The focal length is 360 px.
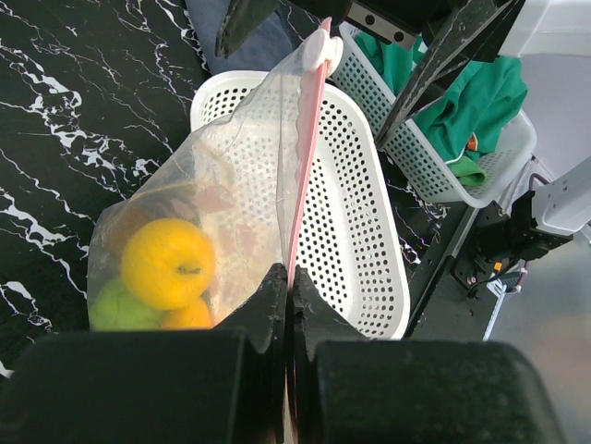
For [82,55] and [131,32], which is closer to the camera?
[82,55]

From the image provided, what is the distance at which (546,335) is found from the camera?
2.135 feet

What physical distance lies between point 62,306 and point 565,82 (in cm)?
88.0

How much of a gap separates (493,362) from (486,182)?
24.03 inches

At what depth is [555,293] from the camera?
0.696 m

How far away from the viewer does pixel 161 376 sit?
31mm

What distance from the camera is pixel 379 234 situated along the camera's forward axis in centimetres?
47.4

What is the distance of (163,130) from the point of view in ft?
1.518

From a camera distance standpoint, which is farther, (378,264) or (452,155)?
(452,155)

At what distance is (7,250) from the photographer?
1.179 ft

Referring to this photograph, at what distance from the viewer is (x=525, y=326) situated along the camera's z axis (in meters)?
0.639

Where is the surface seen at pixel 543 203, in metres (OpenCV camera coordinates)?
(0.345, -0.030, 0.499)

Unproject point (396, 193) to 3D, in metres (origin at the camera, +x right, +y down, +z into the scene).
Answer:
(0.166, -0.052, 0.599)

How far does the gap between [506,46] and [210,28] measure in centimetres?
40.0

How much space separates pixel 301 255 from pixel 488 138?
40.8cm

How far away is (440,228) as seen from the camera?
0.618 metres

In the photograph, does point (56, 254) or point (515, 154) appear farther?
point (515, 154)

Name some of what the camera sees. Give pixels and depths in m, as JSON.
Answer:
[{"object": "stiffer zip strip", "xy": [305, 157], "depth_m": 0.134}]
